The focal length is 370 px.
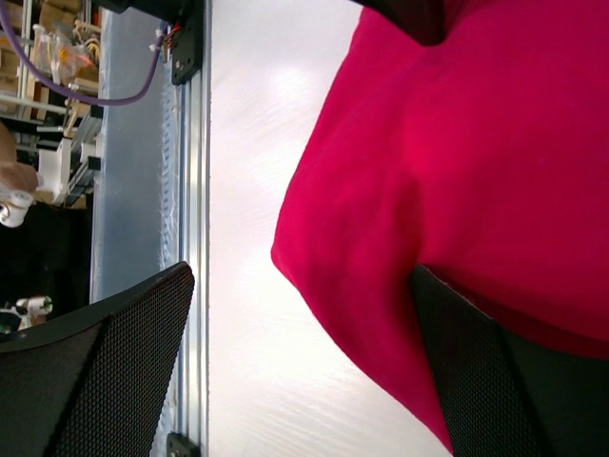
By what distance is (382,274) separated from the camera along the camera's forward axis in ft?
0.508

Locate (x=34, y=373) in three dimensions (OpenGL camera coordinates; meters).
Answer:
(-0.048, -0.026, -0.066)

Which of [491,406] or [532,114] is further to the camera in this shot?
[532,114]

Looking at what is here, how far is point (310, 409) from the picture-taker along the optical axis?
249 millimetres

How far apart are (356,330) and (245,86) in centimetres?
26.2

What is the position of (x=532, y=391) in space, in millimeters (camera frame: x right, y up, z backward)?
(44, -32, -72)

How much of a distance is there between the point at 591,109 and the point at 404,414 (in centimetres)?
16.0

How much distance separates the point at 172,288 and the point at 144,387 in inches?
1.32

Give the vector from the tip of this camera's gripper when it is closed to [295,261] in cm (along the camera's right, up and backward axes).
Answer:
(-0.2, 0.1, -3.8)

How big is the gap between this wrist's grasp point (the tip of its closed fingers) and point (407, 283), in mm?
44

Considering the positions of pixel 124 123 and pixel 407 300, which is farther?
pixel 124 123

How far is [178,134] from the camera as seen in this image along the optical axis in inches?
18.11

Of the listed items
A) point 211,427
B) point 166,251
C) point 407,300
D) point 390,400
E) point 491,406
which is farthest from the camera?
point 166,251

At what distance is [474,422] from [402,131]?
0.113m

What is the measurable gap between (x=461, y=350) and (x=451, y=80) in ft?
0.334

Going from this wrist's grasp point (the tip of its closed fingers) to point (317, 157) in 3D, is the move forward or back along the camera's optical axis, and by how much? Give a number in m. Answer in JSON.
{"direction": "forward", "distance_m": 0.044}

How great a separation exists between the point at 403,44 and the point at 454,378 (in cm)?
14.3

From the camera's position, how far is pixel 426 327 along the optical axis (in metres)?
0.135

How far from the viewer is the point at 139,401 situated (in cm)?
10.6

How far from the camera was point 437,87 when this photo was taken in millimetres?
150

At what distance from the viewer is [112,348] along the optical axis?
3.59 inches

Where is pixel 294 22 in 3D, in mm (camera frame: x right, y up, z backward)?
(-9, 160, -288)

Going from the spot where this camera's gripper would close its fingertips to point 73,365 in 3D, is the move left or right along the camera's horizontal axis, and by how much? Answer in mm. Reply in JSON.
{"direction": "left", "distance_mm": 45}

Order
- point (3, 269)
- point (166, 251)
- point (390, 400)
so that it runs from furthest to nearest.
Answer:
point (3, 269) > point (166, 251) > point (390, 400)

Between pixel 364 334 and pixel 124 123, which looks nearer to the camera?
pixel 364 334

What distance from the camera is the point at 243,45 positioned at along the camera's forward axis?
13.83 inches

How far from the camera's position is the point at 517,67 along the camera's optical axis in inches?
4.99
